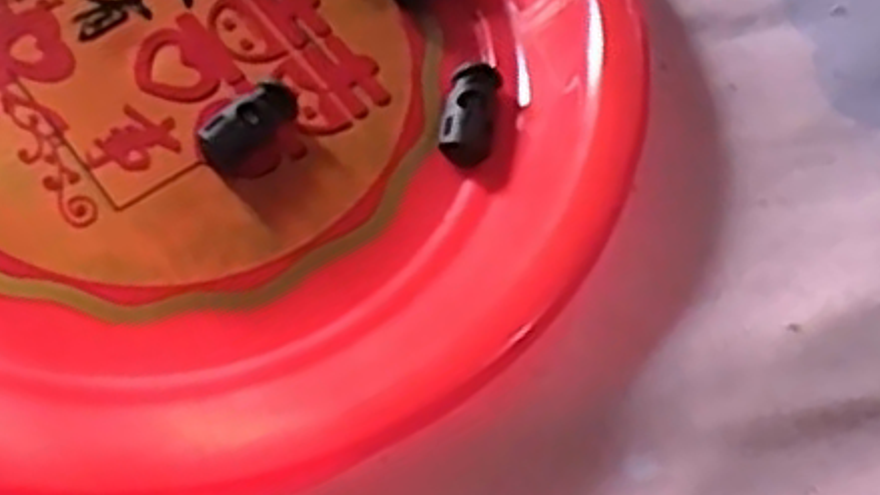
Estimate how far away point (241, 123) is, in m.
0.31
